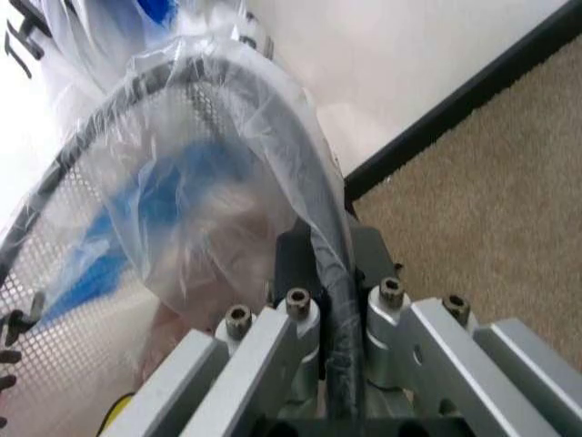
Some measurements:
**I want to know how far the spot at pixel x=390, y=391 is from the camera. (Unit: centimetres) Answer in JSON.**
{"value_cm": 9.5}

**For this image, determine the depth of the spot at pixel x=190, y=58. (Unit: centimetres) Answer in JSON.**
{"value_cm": 13.0}

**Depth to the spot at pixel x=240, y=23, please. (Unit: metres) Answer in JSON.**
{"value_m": 0.297}

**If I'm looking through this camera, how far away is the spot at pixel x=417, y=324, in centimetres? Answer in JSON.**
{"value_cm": 7.7}

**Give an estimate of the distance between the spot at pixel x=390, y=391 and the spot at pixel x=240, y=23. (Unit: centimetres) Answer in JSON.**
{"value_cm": 29.0}

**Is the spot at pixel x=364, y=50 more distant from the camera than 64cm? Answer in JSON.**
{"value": false}

